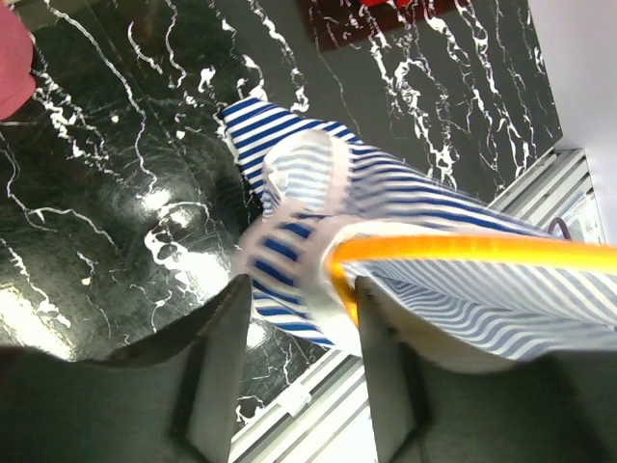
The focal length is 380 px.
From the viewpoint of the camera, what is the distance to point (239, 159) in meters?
0.335

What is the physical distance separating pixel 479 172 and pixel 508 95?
4.63 inches

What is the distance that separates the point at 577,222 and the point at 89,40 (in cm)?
69.8

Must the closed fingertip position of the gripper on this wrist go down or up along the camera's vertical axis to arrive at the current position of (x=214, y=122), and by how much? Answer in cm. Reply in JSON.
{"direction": "up", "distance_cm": 11.7}

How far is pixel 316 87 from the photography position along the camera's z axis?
14.43 inches

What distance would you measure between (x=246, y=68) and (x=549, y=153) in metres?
0.487

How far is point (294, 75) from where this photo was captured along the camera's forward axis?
1.162ft

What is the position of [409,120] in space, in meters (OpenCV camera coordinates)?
(0.113, -0.130, 0.425)

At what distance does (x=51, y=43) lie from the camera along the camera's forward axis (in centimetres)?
26.4

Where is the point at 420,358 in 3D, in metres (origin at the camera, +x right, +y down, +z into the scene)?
(0.020, 0.023, 0.069)

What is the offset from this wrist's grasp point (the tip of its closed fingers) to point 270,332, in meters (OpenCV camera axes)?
(-0.036, 0.075, 0.214)

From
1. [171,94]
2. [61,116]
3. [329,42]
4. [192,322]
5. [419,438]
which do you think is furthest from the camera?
[329,42]

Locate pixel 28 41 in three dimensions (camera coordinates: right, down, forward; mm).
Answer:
(-186, -128, 246)

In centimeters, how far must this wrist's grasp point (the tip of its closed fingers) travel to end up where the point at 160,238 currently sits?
20.1

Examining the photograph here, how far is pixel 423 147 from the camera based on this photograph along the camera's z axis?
0.438 meters

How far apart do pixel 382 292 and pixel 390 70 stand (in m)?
0.352

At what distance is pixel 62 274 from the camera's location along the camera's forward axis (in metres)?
0.278

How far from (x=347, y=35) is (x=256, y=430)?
405 mm

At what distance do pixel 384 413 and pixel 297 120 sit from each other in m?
0.294

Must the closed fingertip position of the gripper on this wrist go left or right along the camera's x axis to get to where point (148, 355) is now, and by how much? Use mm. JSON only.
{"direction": "left", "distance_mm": 29}

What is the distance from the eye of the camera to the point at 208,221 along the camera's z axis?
0.327m

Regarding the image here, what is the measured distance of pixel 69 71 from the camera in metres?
0.270

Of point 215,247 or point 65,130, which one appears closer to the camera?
point 65,130

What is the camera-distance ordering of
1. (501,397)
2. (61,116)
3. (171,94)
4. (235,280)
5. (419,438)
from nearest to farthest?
(501,397), (419,438), (235,280), (61,116), (171,94)

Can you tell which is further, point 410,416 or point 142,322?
point 142,322

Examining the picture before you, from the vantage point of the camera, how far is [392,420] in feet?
0.286

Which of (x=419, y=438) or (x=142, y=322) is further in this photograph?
(x=142, y=322)
